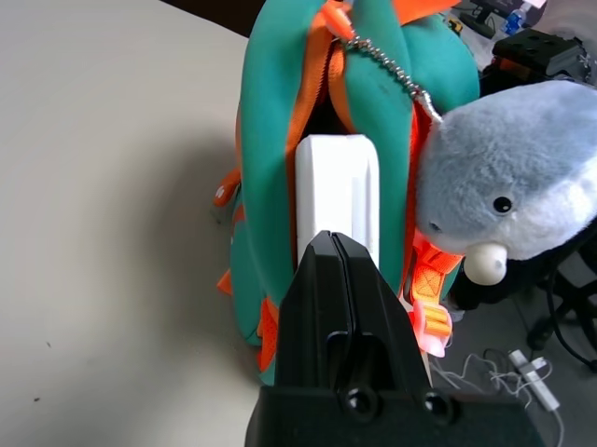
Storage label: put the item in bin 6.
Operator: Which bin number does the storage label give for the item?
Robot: The label says the item goes in bin 6.
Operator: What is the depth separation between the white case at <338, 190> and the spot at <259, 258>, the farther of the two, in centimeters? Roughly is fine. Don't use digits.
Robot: two centimetres
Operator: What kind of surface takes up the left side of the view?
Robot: It is a plain, pale, smooth surface that looks like a tabletop.
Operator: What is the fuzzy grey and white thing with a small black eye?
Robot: A plush animal toy
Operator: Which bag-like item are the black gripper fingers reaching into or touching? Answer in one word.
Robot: Backpack
